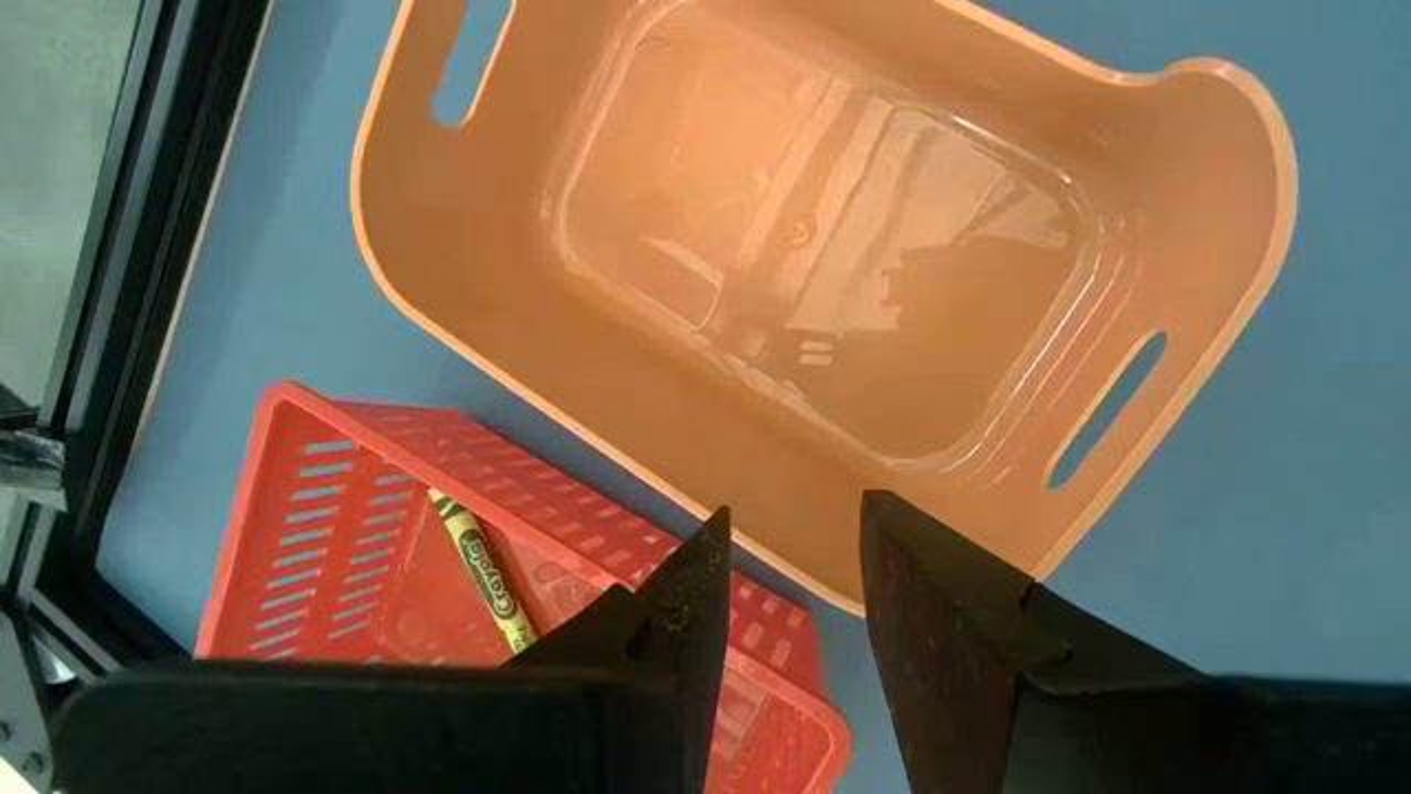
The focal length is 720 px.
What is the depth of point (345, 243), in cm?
22.6
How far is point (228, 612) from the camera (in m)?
0.190
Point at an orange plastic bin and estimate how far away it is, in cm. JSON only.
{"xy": [816, 287], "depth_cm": 18.0}
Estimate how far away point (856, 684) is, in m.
0.192
